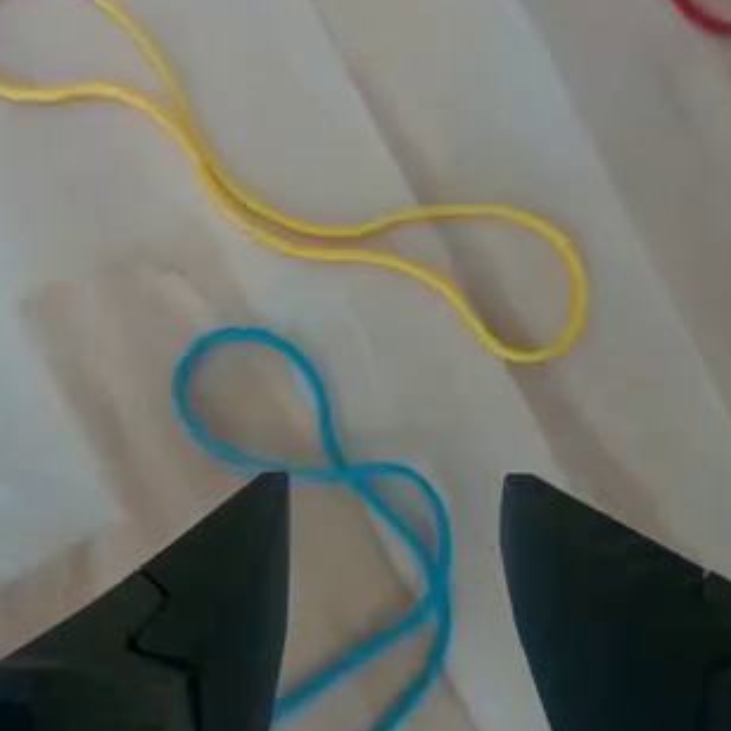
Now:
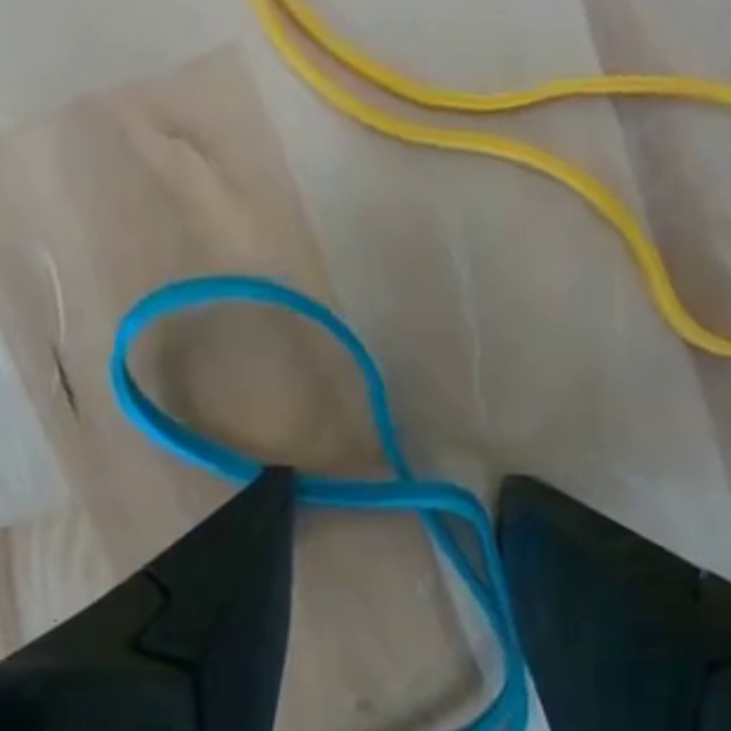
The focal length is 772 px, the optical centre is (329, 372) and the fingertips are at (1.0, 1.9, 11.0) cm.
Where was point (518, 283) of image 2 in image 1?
[393, 334]
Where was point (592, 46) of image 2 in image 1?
[409, 189]
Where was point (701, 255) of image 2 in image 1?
[498, 304]
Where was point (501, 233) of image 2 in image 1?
[377, 305]
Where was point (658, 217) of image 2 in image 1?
[467, 284]
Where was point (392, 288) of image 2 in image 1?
[317, 346]
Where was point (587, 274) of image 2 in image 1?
[433, 324]
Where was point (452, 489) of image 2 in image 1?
[375, 465]
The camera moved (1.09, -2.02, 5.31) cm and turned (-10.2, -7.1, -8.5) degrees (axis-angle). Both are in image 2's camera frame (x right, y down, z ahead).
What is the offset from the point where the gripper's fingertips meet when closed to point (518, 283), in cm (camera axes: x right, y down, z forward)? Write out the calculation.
Same point in image 1: (393, 334)
Lens distortion: small
With the camera's turn undone = (393, 334) rotated by (10.2, 7.1, 8.5) degrees = (509, 210)
Parallax in y = 210 - 283 = -73 px
Pixels from centre = 210 - 372 = -162 px
Depth = (focal length * move down - pixels from centre * move ahead) / parallax = (772 * (-2.02) - (-162) * 5.31) / (-73) = (-1559.44 - (-860.22)) / (-73) = -699.22 / (-73) = 9.6 cm
Right of the camera = (x - centre x) * depth / focal length = (518 - 329) * 9.6 / 772 = 2.4 cm
Down from the camera = (y - centre y) * depth / focal length = (283 - 372) * 9.6 / 772 = -1.1 cm
Offset = (right, down, depth) - fingertips = (2.4, -1.1, 9.6) - (1.0, 1.9, 11.0) = (1.4, -3.0, -1.4) cm
Between the fingers? no
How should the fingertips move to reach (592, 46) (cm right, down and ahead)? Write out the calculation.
Same point in image 1: (409, 189)
Lens distortion: small
With the camera's turn undone = (409, 189) rotated by (10.2, 7.1, 8.5) degrees = (555, 53)
Parallax in x = 555 - 592 = -37 px
Pixels from centre = 555 - 329 = 226 px
Depth = (focal length * move right - pixels from centre * move ahead) / parallax = (772 * 1.09 - 226 * 5.31) / (-37) = (841.48 - 1200.06) / (-37) = -358.58 / (-37) = 9.7 cm
Right of the camera = (x - centre x) * depth / focal length = (592 - 329) * 9.7 / 772 = 3.3 cm
Down from the camera = (y - centre y) * depth / focal length = (46 - 372) * 9.7 / 772 = -4.1 cm
Offset = (right, down, depth) - fingertips = (3.3, -4.1, 9.7) - (1.0, 1.9, 11.0) = (2.3, -6.0, -1.3) cm
Between the fingers? no
